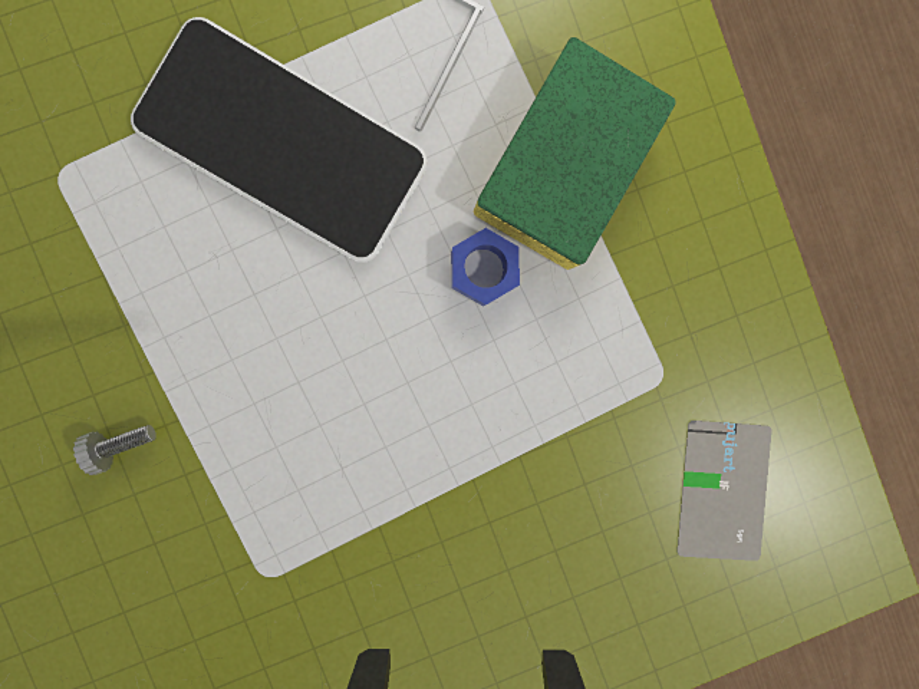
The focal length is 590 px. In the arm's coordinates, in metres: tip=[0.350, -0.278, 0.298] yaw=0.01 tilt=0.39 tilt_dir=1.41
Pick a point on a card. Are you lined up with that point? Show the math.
Card: pixel (724, 490)
Going straight down, the gripper lands at: (440, 447)
Gap right in the picture ≈ 0.179 m
Gap up in the picture ≈ -0.030 m
Picture right, in the arm's axes = (cos(yaw), sin(yaw)) = (cos(0.01), sin(0.01)) = (1.000, 0.010)
Picture up, in the arm's axes = (-sin(yaw), cos(yaw)) = (-0.010, 1.000)
Move = gap right × picture right + gap up × picture up = 0.179 × (1.000, 0.010) + (-0.030) × (-0.010, 1.000) = (0.179, -0.028) m
Target = tip + move = (0.350, -0.278) + (0.179, -0.028) = (0.529, -0.306) m
Length of the move = √(0.179² + (-0.028)²) = 0.181 m
Lined up (within 0.02 m)? 0.181 ≥ 0.02, so no
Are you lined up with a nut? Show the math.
Nut: pixel (493, 246)
Going straight down, the gripper lands at: (440, 447)
Gap right in the picture ≈ 0.031 m
Gap up in the picture ≈ 0.120 m
Picture right, in the arm's axes = (cos(yaw), sin(yaw)) = (cos(0.01), sin(0.01)) = (1.000, 0.010)
Picture up, in the arm's axes = (-sin(yaw), cos(yaw)) = (-0.010, 1.000)
Move = gap right × picture right + gap up × picture up = 0.031 × (1.000, 0.010) + 0.120 × (-0.010, 1.000) = (0.030, 0.120) m
Target = tip + move = (0.350, -0.278) + (0.030, 0.120) = (0.380, -0.158) m
Length of the move = √(0.030² + 0.120²) = 0.124 m
Lined up (within 0.02 m)? 0.124 ≥ 0.02, so no
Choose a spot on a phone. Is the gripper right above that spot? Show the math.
Phone: pixel (279, 139)
Going straight down, the gripper lands at: (440, 447)
Gap right in the picture ≈ -0.092 m
Gap up in the picture ≈ 0.183 m
Picture right, in the arm's axes = (cos(yaw), sin(yaw)) = (cos(0.01), sin(0.01)) = (1.000, 0.010)
Picture up, in the arm's axes = (-sin(yaw), cos(yaw)) = (-0.010, 1.000)
Move = gap right × picture right + gap up × picture up = -0.092 × (1.000, 0.010) + 0.183 × (-0.010, 1.000) = (-0.094, 0.182) m
Target = tip + move = (0.350, -0.278) + (-0.094, 0.182) = (0.256, -0.096) m
Length of the move = √((-0.094)² + 0.182²) = 0.205 m
Lined up (within 0.02 m)? 0.205 ≥ 0.02, so no
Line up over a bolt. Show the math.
Bolt: pixel (104, 450)
Going straight down, the gripper lands at: (440, 447)
Gap right in the picture ≈ -0.190 m
Gap up in the picture ≈ 0.005 m
Picture right, in the arm's axes = (cos(yaw), sin(yaw)) = (cos(0.01), sin(0.01)) = (1.000, 0.010)
Picture up, in the arm's axes = (-sin(yaw), cos(yaw)) = (-0.010, 1.000)
Move = gap right × picture right + gap up × picture up = -0.190 × (1.000, 0.010) + 0.005 × (-0.010, 1.000) = (-0.190, 0.003) m
Target = tip + move = (0.350, -0.278) + (-0.190, 0.003) = (0.160, -0.275) m
Length of the move = √((-0.190)² + 0.003²) = 0.190 m
Lined up already (within 0.02 m)? 0.190 ≥ 0.02, so no
